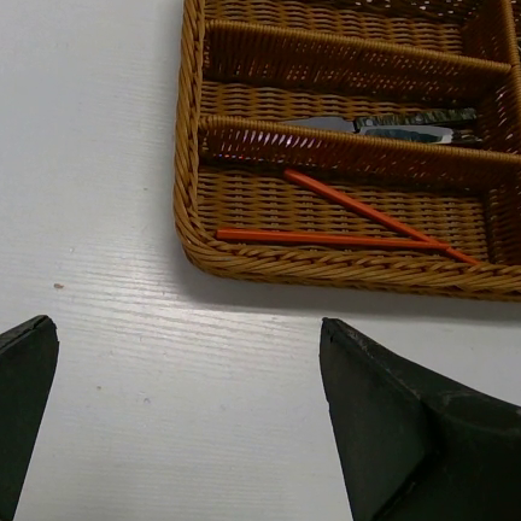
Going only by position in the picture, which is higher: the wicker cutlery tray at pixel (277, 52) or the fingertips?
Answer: the wicker cutlery tray at pixel (277, 52)
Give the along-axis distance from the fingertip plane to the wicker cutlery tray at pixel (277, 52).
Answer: 0.296 meters
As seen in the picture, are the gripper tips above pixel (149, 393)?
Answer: yes
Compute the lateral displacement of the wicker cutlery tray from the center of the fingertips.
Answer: 0.063 meters right
